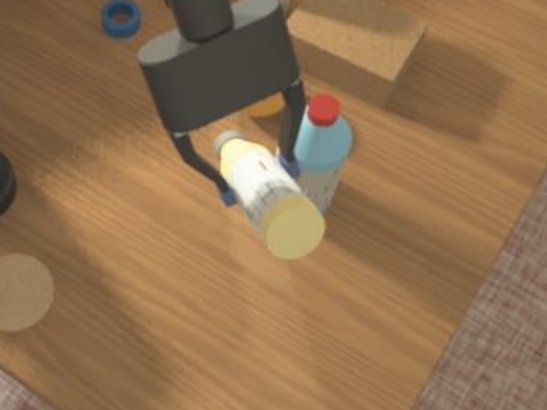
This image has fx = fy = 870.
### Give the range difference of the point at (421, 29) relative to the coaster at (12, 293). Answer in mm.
148 millimeters

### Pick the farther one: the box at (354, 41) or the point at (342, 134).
the box at (354, 41)

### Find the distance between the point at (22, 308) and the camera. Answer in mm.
874 millimeters

